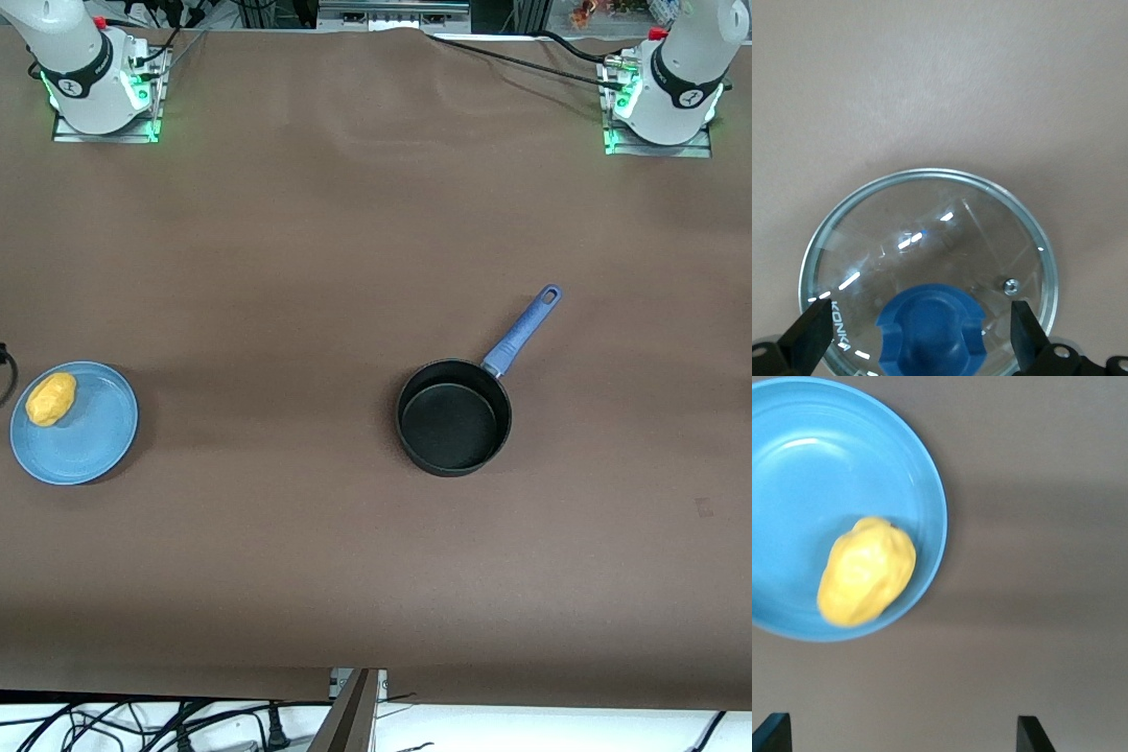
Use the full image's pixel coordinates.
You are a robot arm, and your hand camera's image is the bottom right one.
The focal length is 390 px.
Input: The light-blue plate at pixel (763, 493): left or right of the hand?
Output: left
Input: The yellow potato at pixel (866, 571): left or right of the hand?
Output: left
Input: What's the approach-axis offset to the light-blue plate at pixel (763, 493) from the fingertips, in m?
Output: 0.145 m
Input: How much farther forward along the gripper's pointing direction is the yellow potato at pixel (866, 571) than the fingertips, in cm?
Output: 11.7 cm
